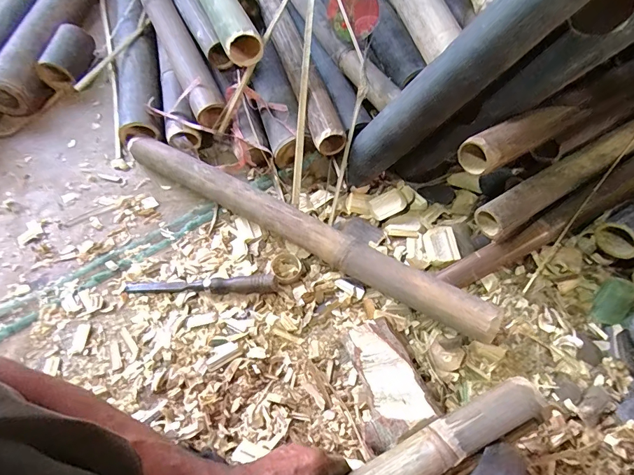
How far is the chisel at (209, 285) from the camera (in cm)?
59.2
